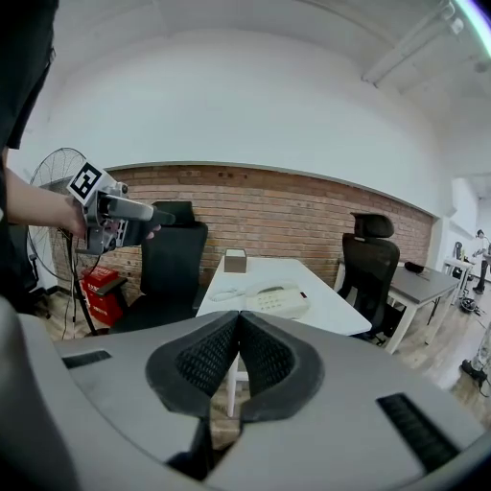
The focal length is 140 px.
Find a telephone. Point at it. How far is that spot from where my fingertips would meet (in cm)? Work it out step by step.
Where the fingertips would meet: pixel (229, 308), depth ≈ 10.7 cm
Telephone: pixel (281, 299), depth ≈ 47.3 cm
Ahead = object depth - fingertip depth = 47.3 - 10.7 = 36.6 cm
Right of the fingertips ≈ 15.5 cm
Down from the fingertips ≈ 15.3 cm
Total distance = √(ahead² + right² + down²) = √(36.6² + 15.5² + 15.3²) = 42.6 cm
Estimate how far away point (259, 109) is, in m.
0.88
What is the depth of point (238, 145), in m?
0.93
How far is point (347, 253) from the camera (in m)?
0.99
